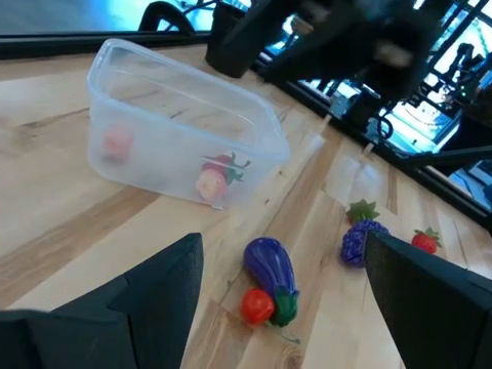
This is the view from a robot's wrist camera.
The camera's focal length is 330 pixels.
From the camera's view, which side of the small red strawberry near (426, 239) faces away from the eggplant near (267, 262), right or left, so a sideways reach there won't hit the eggplant near (267, 262)?
right
In image terms, which way, right or left, should the gripper shift to go from the small red strawberry near (426, 239) over to the eggplant near (267, 262)?
left
